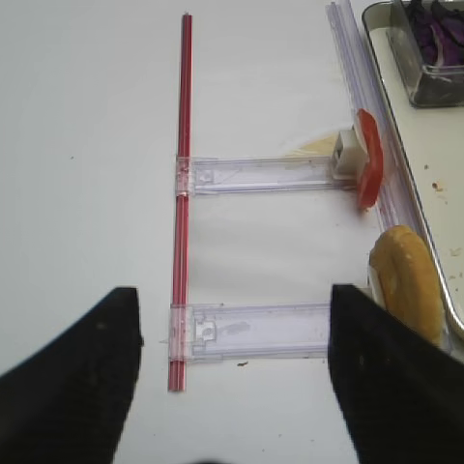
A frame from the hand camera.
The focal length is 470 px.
Distance from the claw tips to the tomato slice is estimated at 10.0 in.
